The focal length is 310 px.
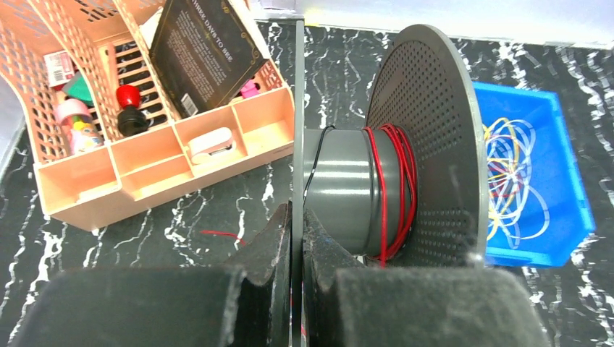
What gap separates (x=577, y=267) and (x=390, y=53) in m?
0.50

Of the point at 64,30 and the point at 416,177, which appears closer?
the point at 416,177

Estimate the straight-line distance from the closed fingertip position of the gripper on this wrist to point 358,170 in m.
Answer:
0.04

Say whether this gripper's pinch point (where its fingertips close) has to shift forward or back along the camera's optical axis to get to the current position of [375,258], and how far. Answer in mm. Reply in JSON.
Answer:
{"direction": "forward", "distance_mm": 23}

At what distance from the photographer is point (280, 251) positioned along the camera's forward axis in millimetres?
91

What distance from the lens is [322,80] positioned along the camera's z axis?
22.21 inches

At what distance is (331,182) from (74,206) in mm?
335

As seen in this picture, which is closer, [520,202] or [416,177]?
[416,177]

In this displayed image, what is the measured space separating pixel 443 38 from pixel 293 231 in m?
0.10

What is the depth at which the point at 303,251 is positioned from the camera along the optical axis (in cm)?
10.2

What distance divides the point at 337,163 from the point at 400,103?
0.05 metres

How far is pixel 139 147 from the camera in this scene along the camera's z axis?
0.40m

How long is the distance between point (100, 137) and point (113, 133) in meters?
0.03

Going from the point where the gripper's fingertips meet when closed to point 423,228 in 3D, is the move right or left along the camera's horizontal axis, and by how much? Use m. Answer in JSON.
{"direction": "right", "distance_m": 0.059}

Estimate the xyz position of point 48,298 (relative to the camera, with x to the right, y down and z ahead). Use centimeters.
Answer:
(-2.6, 1.2, 3.1)

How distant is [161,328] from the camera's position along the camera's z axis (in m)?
0.03

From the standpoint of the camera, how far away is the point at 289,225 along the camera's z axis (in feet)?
0.39

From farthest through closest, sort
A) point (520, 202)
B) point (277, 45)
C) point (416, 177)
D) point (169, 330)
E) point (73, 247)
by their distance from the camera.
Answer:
point (277, 45), point (520, 202), point (73, 247), point (416, 177), point (169, 330)

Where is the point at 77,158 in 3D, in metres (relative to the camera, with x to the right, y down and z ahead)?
(-0.271, -0.022, 0.374)

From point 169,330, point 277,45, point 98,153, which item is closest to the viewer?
point 169,330

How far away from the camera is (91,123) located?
0.45 m

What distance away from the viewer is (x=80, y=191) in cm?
43.2

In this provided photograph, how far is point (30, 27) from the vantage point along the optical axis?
46.3 centimetres

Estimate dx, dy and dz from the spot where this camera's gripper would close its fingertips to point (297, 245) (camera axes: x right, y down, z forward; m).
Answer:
(0.001, 0.005, -0.045)

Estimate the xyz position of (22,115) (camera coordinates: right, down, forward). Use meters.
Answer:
(-0.443, -0.097, 0.491)

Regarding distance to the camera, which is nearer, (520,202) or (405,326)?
(405,326)

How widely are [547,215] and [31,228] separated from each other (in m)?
0.70
